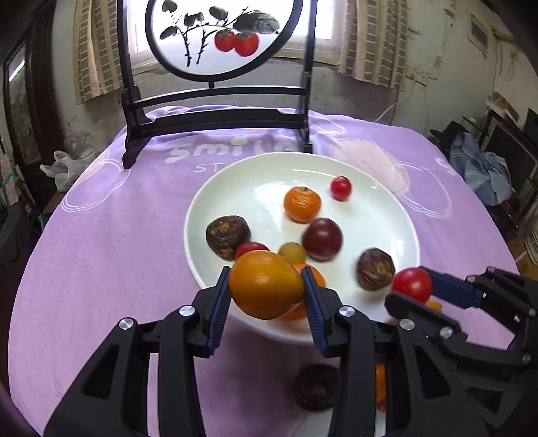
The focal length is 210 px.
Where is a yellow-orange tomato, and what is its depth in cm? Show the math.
Position in the image: (301, 202)
Endpoints: (285, 195), (317, 213)
Apparent span = √((317 − 285)² + (213 − 195)²) = 37 px
Real span ≈ 4.0 cm
Distance = focal length × real span / apparent span = 210 × 4.0 / 37 = 22.7 cm
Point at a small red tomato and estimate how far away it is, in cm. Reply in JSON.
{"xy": [413, 282], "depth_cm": 10.1}
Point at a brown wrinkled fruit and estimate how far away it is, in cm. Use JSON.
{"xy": [376, 270], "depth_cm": 16.8}
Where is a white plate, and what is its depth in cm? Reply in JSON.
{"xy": [251, 188], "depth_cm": 26.8}
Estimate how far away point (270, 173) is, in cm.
28.2
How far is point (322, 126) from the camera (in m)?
0.424
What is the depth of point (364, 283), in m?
0.171
